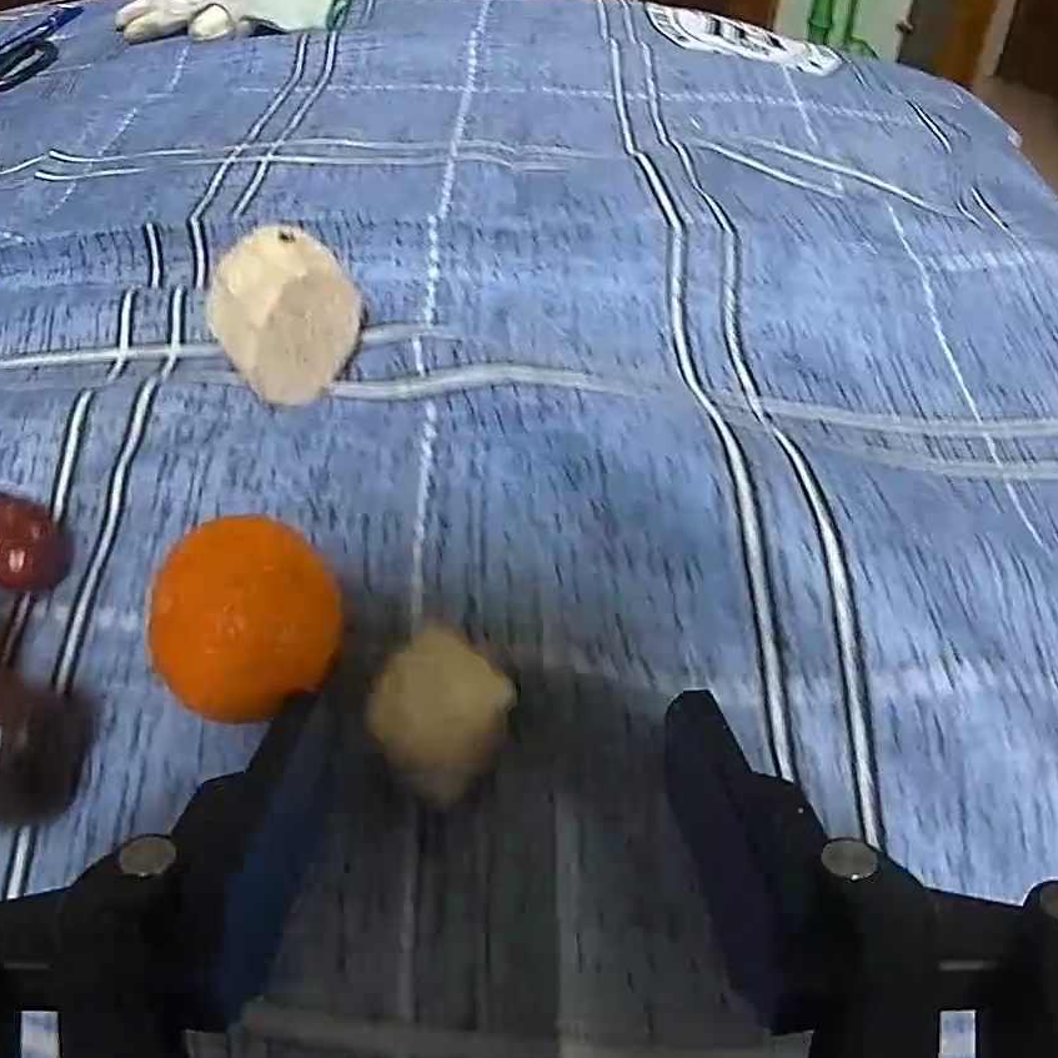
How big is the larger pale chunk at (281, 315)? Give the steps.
Real size ≈ 3.4 cm
Opposite edges: (230, 362), (340, 262)
Size in pixels = √((340 - 230)² + (362 - 262)²) = 149 px
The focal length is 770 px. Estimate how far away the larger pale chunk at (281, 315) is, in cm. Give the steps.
Distance from the camera = focal length · real size / size in pixels = 770 · 3.4 / 149 = 17.6 cm
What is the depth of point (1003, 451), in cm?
17.6
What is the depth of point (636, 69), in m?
0.329
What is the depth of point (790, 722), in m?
0.130
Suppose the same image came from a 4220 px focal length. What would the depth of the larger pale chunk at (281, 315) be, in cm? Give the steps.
Distance from the camera = focal length · real size / size in pixels = 4220 · 3.4 / 149 = 96.3 cm
